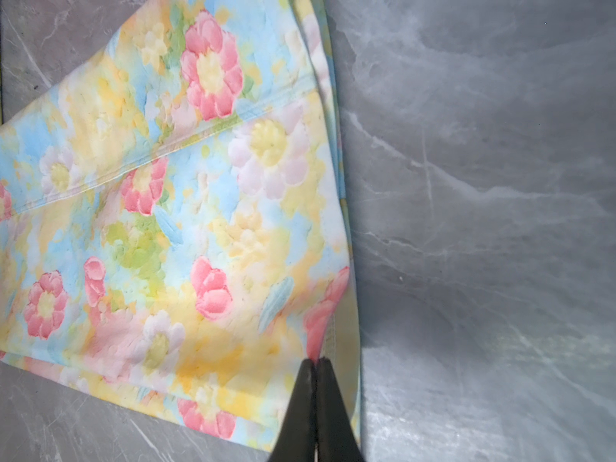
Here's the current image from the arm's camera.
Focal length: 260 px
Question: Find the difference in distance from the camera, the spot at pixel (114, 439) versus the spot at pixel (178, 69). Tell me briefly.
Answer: The spot at pixel (114, 439) is 5.1 centimeters farther back.

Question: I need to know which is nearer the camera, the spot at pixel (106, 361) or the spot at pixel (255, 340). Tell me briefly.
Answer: The spot at pixel (255, 340) is in front.

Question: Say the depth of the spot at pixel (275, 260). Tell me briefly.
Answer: The camera is 13.6 centimeters from the spot at pixel (275, 260).

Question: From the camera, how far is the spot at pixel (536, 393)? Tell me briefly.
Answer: Somewhere near 10.0 centimeters.

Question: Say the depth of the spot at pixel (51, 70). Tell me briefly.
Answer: 24.4 centimeters, roughly.

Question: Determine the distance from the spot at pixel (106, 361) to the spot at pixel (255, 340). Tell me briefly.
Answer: ~12.3 centimeters

